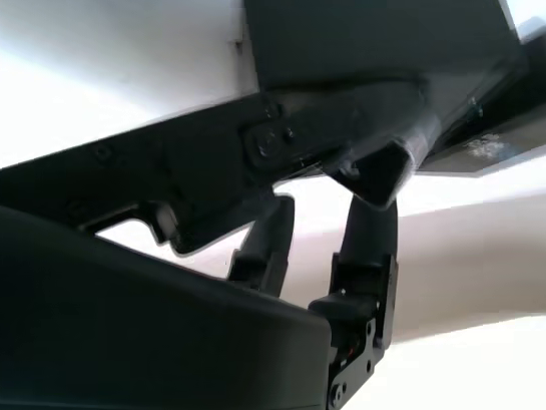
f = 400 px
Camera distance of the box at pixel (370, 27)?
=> 0.120 m
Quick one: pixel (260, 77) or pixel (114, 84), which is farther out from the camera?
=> pixel (114, 84)
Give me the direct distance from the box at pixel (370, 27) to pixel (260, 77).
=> 0.039 m
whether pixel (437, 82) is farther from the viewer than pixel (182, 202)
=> yes
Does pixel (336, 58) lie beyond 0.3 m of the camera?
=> no
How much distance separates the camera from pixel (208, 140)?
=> 0.084 m
